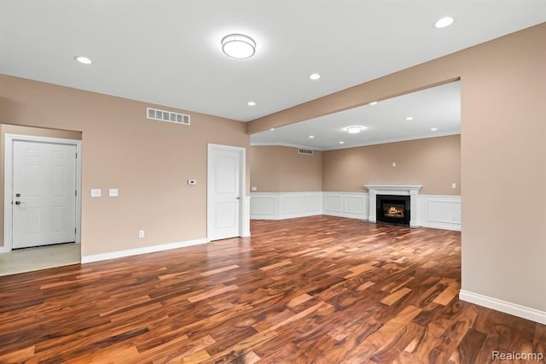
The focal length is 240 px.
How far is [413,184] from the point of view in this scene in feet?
25.0

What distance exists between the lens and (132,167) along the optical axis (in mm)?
4387

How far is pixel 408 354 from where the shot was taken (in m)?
1.83

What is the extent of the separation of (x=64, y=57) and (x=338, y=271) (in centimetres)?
449

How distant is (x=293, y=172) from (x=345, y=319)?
725cm

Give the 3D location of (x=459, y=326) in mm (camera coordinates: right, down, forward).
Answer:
(1663, 1290, 2182)

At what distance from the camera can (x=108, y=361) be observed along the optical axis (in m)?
1.76

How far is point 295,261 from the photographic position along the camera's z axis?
4.01 meters

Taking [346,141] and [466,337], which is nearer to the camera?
[466,337]

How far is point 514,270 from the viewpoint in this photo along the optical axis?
2.37 meters

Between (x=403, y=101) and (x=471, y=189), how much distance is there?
2.25 m

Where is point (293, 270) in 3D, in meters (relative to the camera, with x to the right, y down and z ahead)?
(0.30, 1.31, 3.62)

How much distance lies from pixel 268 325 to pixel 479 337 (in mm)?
1767

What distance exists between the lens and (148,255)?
4379mm

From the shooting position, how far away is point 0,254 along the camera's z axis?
439 centimetres

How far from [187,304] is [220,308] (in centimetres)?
38

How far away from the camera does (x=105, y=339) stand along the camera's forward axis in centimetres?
201

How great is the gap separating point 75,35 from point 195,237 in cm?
376

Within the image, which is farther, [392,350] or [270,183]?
[270,183]

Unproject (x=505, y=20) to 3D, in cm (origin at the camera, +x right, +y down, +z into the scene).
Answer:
(211, -146, 222)

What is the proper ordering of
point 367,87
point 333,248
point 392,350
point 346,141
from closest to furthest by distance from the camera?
1. point 392,350
2. point 367,87
3. point 333,248
4. point 346,141

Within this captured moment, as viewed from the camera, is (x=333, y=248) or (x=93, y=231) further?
(x=333, y=248)

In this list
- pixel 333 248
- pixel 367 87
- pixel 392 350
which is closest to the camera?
pixel 392 350
